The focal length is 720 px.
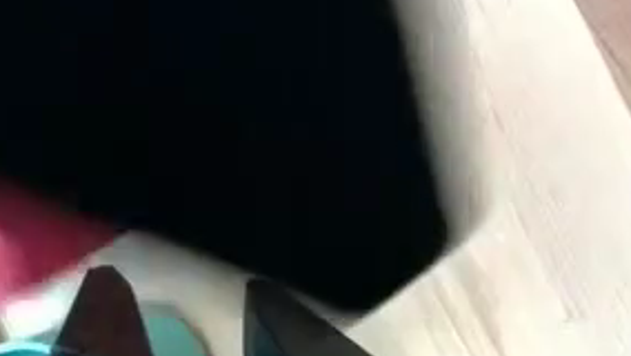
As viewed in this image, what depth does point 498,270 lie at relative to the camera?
25.4 centimetres

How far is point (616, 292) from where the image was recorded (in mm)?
242

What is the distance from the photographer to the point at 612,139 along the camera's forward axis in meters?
0.23

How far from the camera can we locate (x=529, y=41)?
23.8 cm

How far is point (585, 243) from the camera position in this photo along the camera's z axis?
24.3 cm

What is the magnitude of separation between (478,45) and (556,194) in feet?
0.17

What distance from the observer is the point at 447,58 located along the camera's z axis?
247 mm

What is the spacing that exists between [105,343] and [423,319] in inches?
7.87

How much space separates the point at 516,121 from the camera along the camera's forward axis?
9.58 inches

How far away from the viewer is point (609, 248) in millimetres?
241

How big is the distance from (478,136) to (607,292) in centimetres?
6.2

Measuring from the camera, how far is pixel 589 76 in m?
0.23

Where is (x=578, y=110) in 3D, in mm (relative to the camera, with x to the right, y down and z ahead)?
(79, -20, 236)

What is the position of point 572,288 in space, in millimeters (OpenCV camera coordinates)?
(80, 35, 247)

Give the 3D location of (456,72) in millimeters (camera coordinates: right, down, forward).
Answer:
(45, -34, 247)
